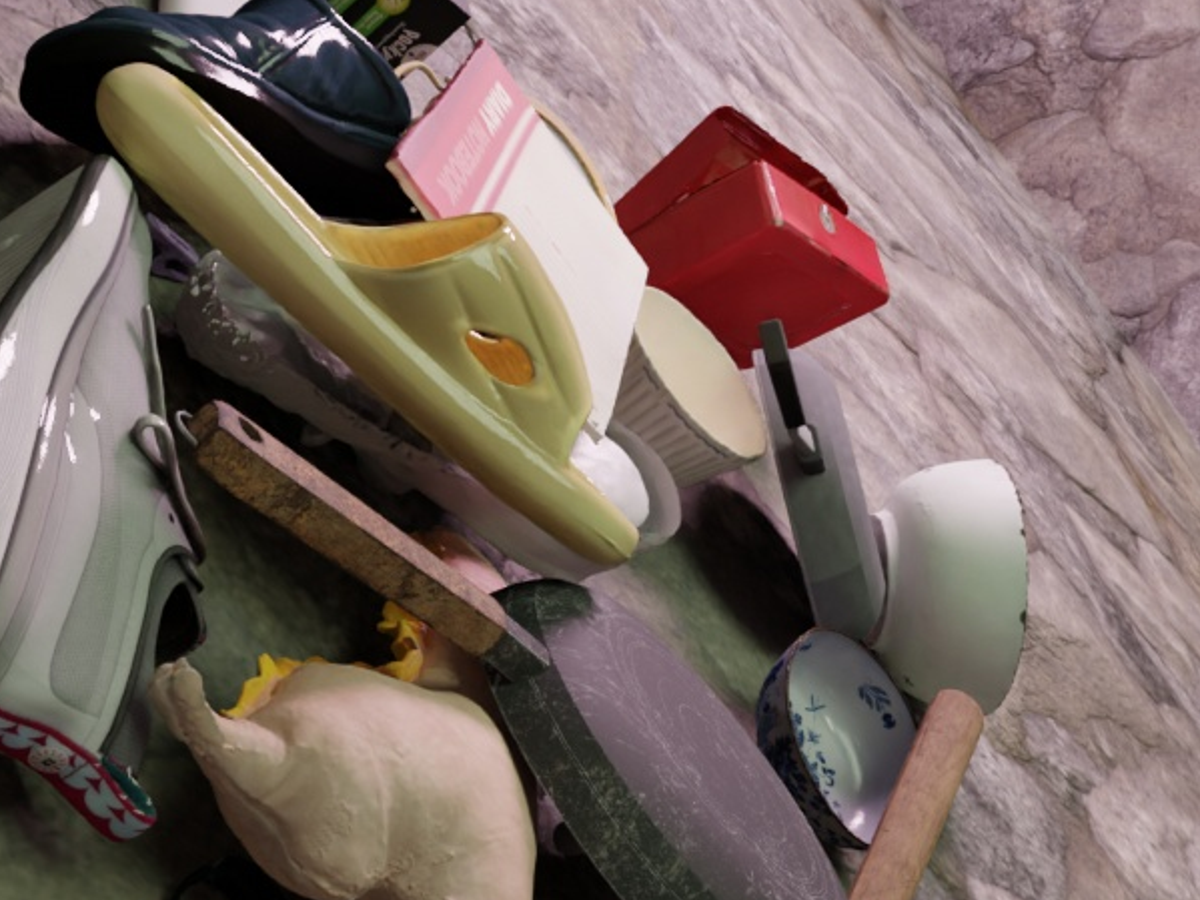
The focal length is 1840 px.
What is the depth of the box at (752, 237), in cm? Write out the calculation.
Edge pixels: (689, 131), (862, 316)
Physical size parallel to the image plane ≈ 16.4 cm
Apparent size = √((862 - 689)² + (316 - 131)²) = 253 px
Depth = focal length × physical size / apparent size = 1840 × 16.4 / 253 = 119.3 cm
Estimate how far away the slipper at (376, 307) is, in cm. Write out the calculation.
Edge pixels: (114, 68), (639, 539)
Physical size parallel to the image plane ≈ 26.2 cm
Apparent size = √((639 - 114)² + (539 - 68)²) = 705 px
Depth = focal length × physical size / apparent size = 1840 × 26.2 / 705 = 68.4 cm
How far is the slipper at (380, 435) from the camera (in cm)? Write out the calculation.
Edge pixels: (173, 321), (672, 537)
Physical size parallel to the image plane ≈ 23.2 cm
Apparent size = √((672 - 173)² + (537 - 321)²) = 544 px
Depth = focal length × physical size / apparent size = 1840 × 23.2 / 544 = 78.5 cm
